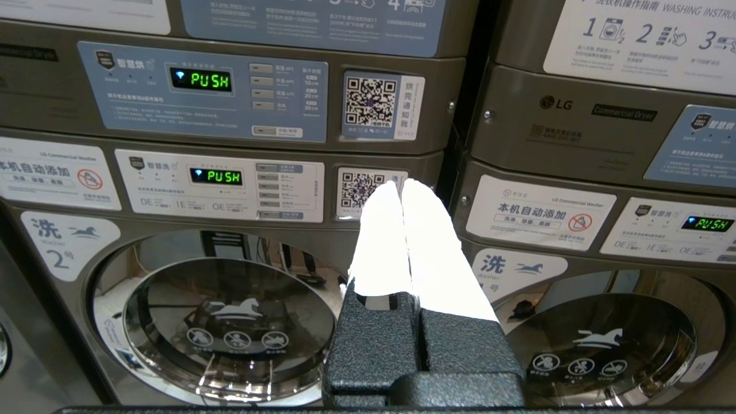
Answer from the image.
Query: When adding a border on one side to centre the washer @ (601, 259), which side is left without a border, left or right?
Result: Left
Query: With col = int(2 * x / width), which index would the washer @ (601, 259) get, column 0 or column 1?
Result: Column 1
